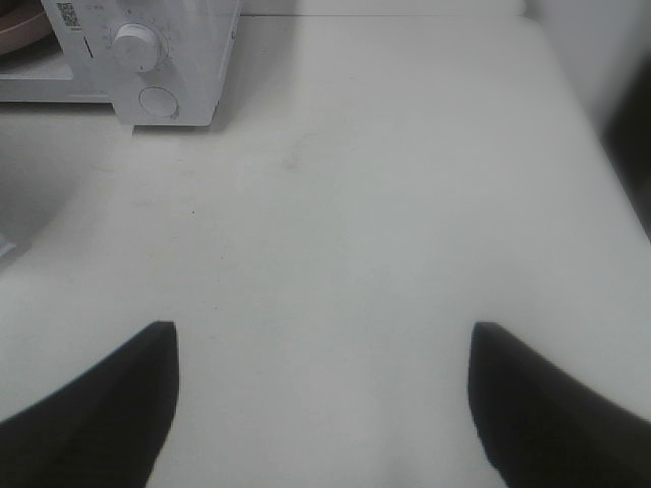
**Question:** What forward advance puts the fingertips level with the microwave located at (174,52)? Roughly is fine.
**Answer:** Approx. 15 inches

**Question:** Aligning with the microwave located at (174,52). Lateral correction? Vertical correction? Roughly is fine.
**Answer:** 5 inches to the left, then 2 inches up

